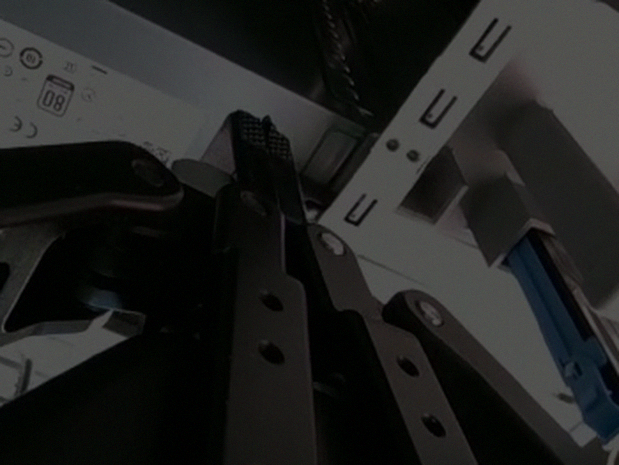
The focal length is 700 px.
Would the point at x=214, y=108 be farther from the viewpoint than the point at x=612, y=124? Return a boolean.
False
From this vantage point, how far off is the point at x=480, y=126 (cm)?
It's 39.1 cm away.
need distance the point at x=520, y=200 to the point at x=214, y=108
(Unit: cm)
Looks like 23.3 cm.
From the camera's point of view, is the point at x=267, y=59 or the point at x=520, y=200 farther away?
the point at x=520, y=200
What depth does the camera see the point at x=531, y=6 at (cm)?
It's roughly 18.1 cm from the lens.
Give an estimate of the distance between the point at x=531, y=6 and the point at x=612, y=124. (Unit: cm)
It comes to 24.0 cm.
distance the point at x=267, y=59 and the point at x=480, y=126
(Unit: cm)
Roughly 20.3 cm.
